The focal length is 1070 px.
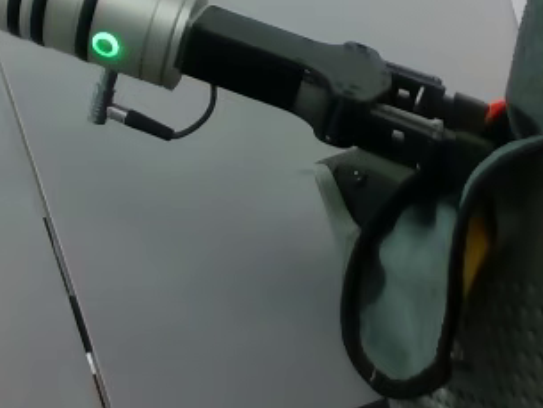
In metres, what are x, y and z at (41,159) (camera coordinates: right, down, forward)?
(-0.157, -0.031, 0.737)

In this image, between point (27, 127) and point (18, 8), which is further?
point (27, 127)

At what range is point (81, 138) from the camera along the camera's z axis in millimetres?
746

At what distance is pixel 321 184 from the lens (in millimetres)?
657

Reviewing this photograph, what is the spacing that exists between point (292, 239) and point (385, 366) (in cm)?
29.2

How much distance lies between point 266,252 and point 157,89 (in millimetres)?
142

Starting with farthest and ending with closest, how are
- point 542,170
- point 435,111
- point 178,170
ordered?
point 178,170, point 435,111, point 542,170

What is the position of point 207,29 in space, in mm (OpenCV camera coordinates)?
(-30, -83, 507)

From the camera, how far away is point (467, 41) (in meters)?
0.85

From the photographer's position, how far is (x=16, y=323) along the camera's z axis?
2.397 ft

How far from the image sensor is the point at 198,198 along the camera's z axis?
30.39 inches

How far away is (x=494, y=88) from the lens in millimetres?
851

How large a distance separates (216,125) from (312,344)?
175 mm

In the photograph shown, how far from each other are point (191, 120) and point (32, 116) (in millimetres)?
111

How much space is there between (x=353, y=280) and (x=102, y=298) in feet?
0.88

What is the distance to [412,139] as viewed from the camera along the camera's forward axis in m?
0.49

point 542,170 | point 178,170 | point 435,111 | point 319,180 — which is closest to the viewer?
point 542,170

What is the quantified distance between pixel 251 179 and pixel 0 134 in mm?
180

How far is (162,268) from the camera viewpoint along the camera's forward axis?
0.76m

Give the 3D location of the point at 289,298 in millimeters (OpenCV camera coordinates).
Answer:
(13, 69, 791)

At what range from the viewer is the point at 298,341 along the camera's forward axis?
0.79 m

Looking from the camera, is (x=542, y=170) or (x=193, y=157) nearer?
(x=542, y=170)

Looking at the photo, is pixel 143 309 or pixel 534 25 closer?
pixel 534 25
